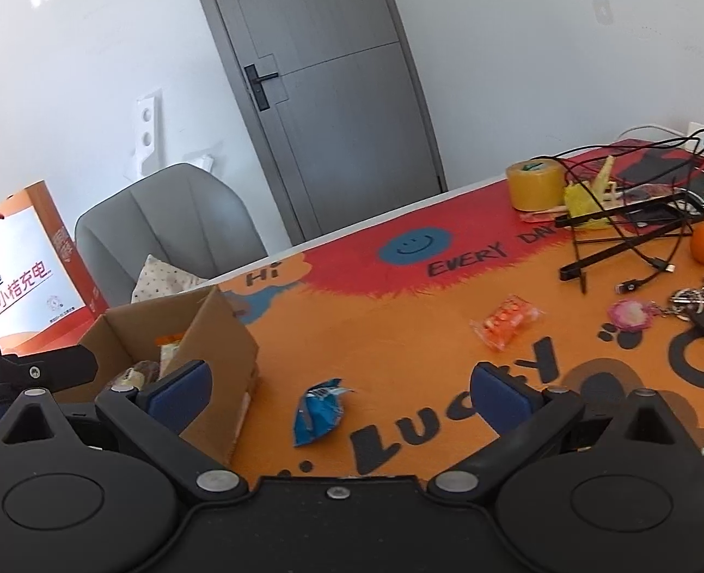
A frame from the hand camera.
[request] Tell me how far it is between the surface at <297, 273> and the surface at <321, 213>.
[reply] 1538 millimetres
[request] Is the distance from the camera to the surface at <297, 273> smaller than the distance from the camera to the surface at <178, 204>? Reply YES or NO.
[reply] YES
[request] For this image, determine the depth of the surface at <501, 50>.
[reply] 1008 millimetres
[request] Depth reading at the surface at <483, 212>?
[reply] 525 millimetres
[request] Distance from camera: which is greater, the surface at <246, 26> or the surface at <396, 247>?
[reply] the surface at <246, 26>
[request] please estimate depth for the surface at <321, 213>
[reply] 2035 millimetres
